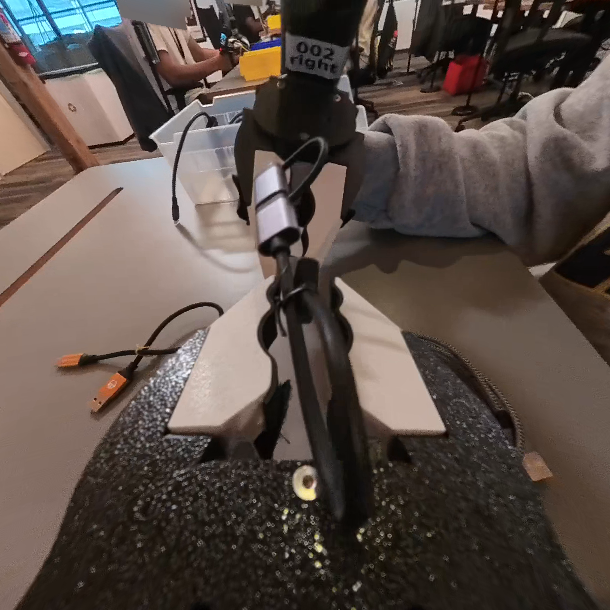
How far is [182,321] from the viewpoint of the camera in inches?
10.00

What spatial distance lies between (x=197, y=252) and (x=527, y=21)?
10.380ft

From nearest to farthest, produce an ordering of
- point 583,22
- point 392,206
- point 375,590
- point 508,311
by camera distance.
point 375,590, point 508,311, point 392,206, point 583,22

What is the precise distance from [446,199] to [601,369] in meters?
0.178

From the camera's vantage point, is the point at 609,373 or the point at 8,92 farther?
the point at 8,92

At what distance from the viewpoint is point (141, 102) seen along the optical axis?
161.1cm

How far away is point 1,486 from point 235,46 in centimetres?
229.7

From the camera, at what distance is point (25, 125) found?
347.6 centimetres

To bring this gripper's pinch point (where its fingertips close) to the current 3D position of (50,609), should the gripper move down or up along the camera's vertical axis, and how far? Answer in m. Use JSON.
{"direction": "down", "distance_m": 0.061}

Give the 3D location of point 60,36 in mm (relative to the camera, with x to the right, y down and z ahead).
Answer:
(-3224, -3539, 3375)

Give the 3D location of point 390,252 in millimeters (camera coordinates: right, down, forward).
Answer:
(94, -58, 282)

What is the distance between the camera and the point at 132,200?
1.533 ft

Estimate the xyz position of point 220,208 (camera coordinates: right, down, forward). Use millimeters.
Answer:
(-133, -152, 402)

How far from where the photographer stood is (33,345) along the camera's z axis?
0.849ft

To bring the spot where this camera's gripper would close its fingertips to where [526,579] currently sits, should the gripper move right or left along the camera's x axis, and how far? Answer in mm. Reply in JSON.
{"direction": "right", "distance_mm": 34}

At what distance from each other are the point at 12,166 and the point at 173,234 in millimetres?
4914

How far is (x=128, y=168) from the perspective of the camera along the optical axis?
588 mm

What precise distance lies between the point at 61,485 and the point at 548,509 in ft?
0.957

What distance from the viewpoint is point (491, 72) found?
190.7cm

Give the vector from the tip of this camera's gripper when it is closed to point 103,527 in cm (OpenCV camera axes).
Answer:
(-3.7, 5.6, -10.5)

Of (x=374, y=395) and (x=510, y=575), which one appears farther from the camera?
(x=374, y=395)

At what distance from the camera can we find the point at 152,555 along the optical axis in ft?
0.134

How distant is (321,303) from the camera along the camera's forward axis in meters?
0.084

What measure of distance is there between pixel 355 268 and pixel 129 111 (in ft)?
7.156

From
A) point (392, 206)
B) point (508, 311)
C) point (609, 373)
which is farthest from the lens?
point (392, 206)

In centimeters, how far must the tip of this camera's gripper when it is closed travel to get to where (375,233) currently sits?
19.4

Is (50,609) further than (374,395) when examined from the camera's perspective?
No
